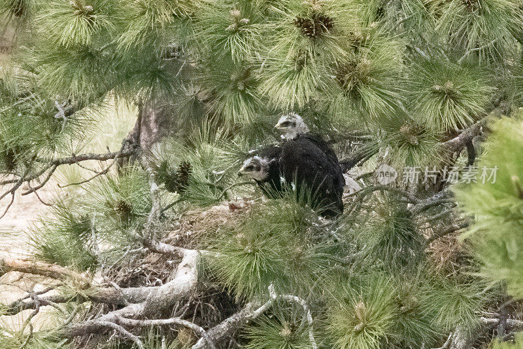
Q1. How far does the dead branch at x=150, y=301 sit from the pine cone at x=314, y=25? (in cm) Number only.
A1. 120.4

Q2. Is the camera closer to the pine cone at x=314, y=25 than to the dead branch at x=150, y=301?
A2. yes

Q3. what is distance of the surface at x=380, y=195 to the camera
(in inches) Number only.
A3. 126.5

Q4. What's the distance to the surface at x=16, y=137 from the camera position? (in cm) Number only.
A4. 326.1

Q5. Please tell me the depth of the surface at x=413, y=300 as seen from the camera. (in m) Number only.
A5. 3.030

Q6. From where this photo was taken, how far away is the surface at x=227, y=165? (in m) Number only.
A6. 3.676

